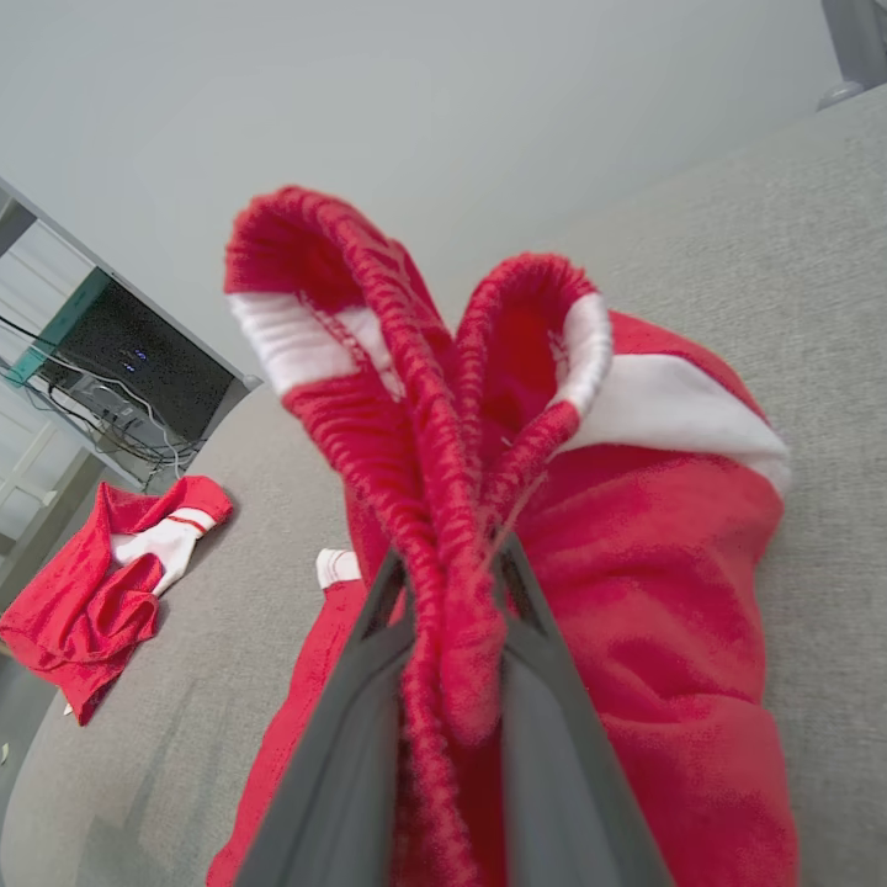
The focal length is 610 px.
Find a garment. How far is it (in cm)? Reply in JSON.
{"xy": [80, 617], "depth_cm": 43.8}
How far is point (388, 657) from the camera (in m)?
0.077
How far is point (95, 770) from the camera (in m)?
0.380
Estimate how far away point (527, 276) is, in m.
0.102
